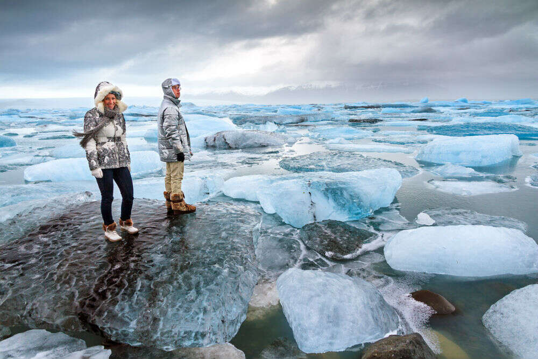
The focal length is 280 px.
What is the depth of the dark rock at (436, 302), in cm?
223.2
